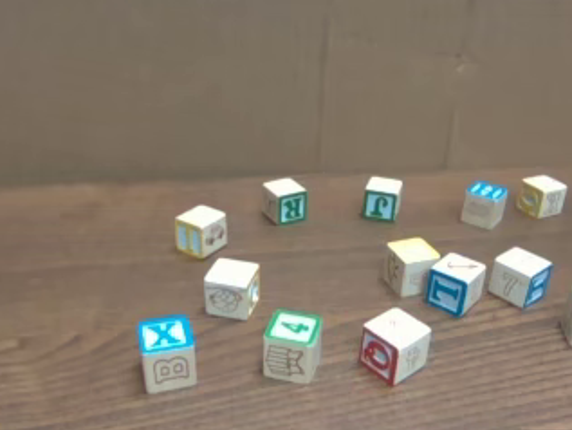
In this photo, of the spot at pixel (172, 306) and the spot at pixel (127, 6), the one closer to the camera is the spot at pixel (172, 306).
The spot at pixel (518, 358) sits 374 millimetres from the camera.
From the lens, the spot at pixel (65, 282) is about 442 millimetres away.
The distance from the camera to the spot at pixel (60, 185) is 607 millimetres.
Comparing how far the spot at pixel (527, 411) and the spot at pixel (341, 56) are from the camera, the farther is the spot at pixel (341, 56).
